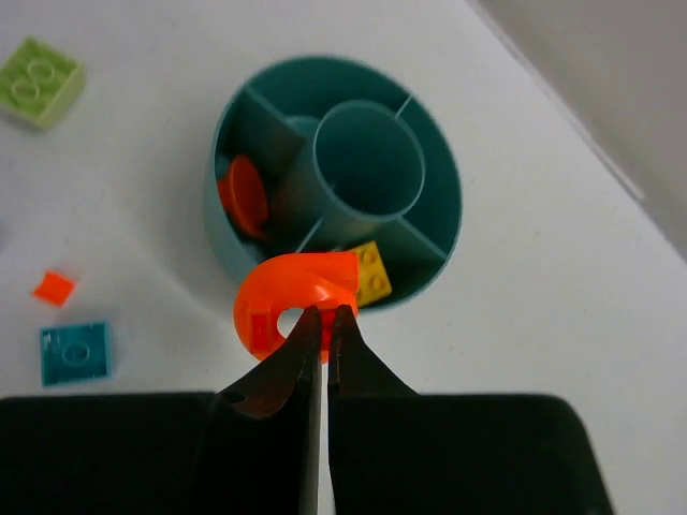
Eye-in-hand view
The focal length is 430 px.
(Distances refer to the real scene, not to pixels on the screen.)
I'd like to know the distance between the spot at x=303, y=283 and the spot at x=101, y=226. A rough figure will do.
Just about 7 in.

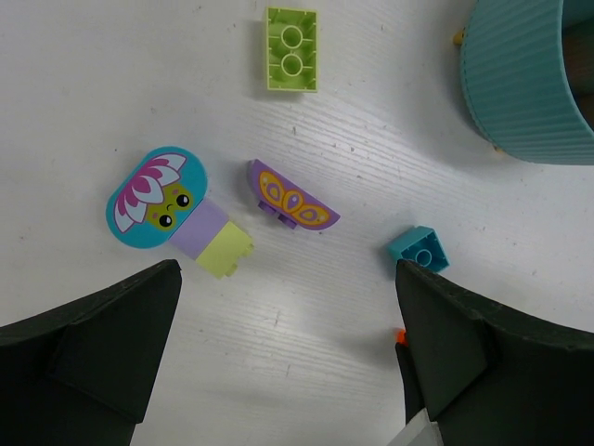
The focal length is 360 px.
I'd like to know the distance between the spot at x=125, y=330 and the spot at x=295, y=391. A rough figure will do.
Just about 8 in.

